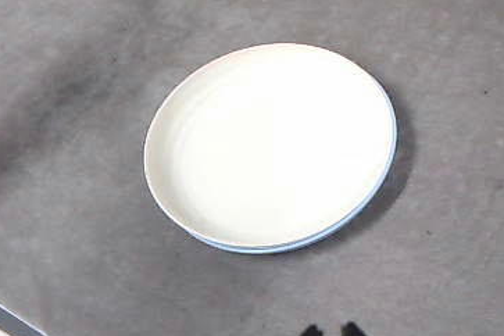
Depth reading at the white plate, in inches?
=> 20.7 inches
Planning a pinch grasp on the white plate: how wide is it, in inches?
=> 7.6 inches
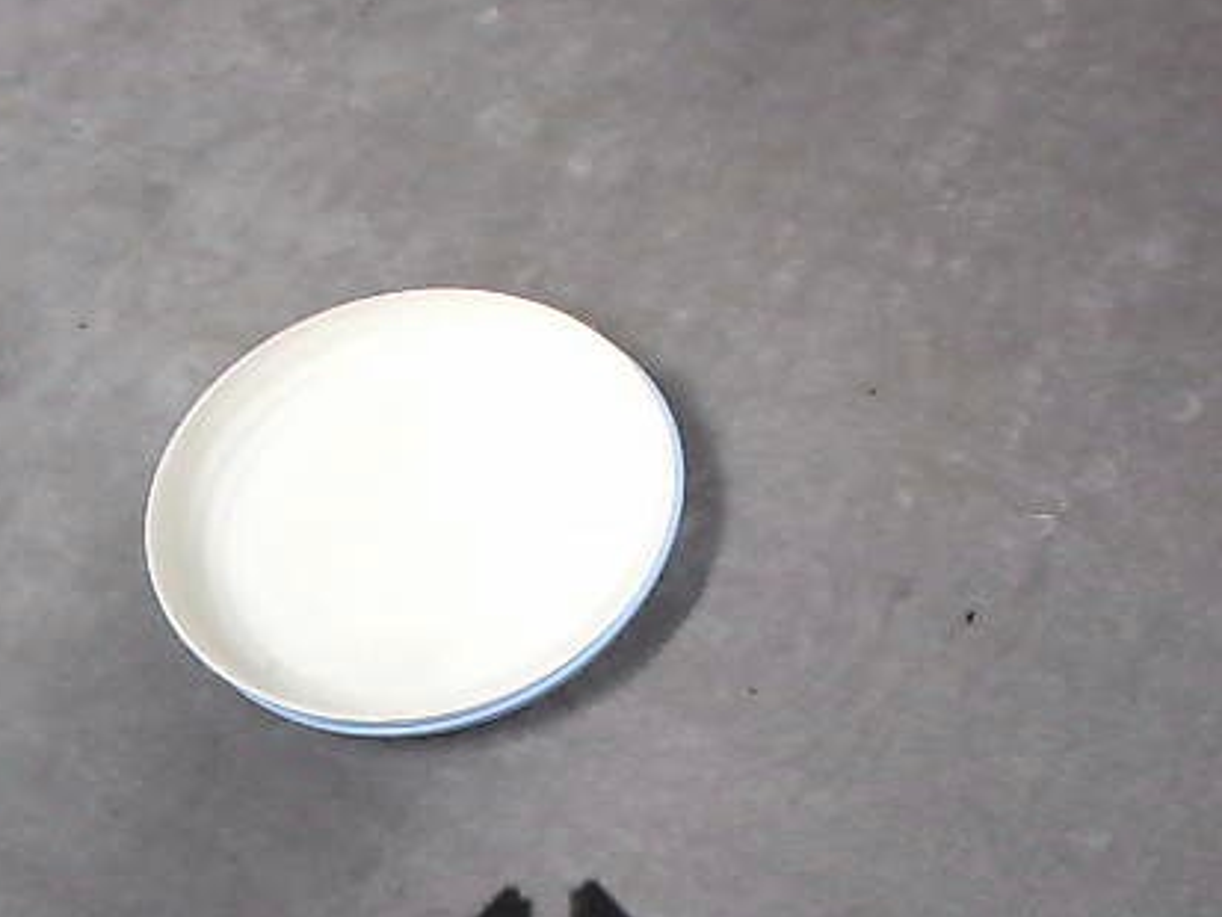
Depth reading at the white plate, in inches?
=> 20.7 inches
